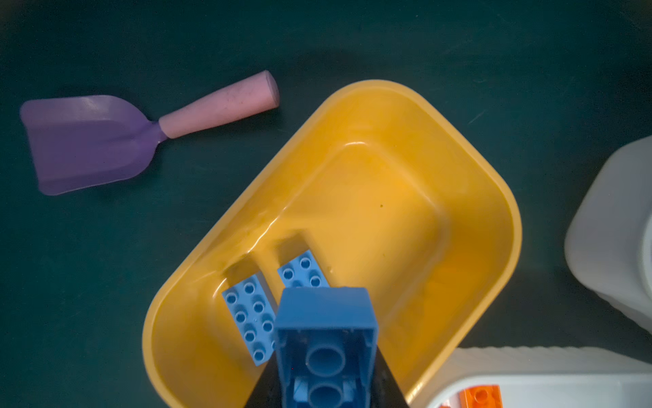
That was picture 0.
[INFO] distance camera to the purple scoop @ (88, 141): 0.195 meters
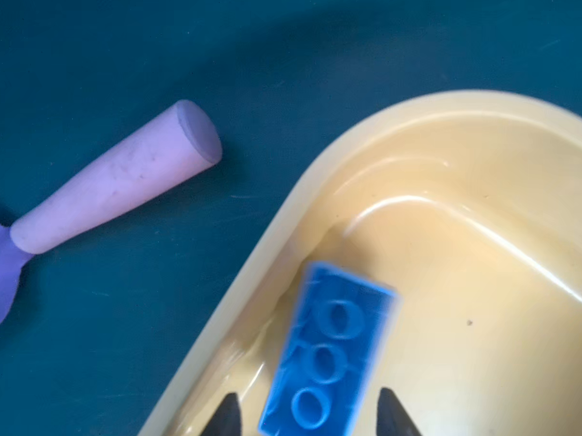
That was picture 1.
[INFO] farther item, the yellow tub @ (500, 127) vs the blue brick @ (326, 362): the blue brick
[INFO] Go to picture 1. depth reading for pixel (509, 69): 0.133 meters
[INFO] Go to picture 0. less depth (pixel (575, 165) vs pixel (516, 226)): pixel (516, 226)
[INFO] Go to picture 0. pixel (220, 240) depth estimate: 0.151 meters
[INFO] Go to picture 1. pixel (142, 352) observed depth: 0.158 meters
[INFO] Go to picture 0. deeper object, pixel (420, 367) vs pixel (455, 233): pixel (455, 233)
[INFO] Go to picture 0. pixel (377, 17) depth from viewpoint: 0.217 meters
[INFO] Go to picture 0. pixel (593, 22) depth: 0.225 meters
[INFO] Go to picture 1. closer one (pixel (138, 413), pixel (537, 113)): pixel (537, 113)
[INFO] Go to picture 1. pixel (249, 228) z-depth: 0.150 meters
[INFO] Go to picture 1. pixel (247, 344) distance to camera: 0.141 meters
